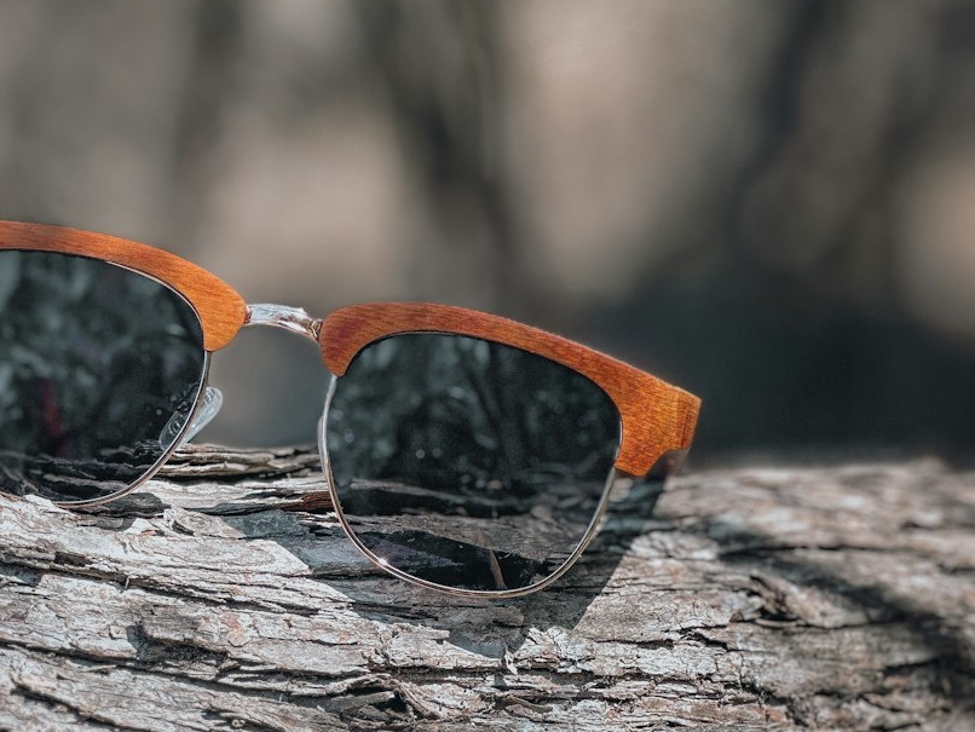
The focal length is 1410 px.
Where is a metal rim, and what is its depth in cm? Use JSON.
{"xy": [22, 499], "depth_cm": 23.6}
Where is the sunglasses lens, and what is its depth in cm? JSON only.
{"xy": [467, 459], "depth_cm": 23.4}
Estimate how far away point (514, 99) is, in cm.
29.8
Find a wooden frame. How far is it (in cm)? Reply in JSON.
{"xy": [334, 335], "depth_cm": 24.1}
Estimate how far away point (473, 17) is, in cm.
29.9
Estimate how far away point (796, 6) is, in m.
0.29
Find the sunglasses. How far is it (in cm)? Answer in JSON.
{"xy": [392, 420], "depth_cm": 23.8}
